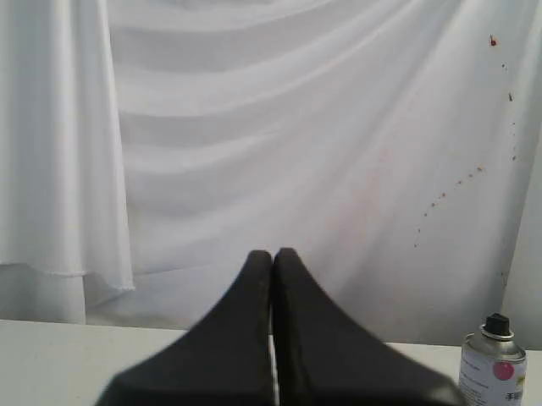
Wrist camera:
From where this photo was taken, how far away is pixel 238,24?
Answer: roughly 78.8 centimeters
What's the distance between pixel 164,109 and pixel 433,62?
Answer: roughly 52.6 centimeters
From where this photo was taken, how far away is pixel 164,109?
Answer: roughly 81.3 centimeters
